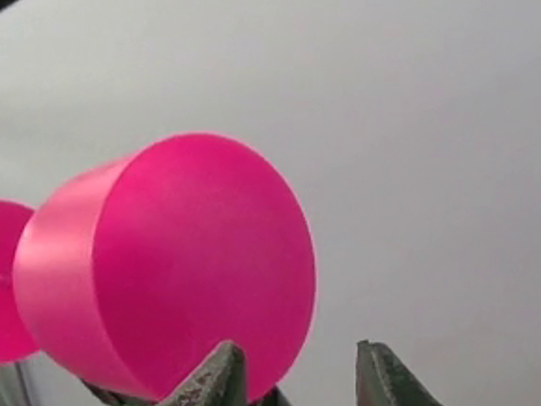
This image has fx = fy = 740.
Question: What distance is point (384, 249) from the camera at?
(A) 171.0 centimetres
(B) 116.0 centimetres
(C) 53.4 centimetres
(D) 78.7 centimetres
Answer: D

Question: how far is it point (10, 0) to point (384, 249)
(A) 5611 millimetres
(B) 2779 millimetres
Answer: B

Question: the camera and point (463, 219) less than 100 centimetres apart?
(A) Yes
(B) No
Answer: A

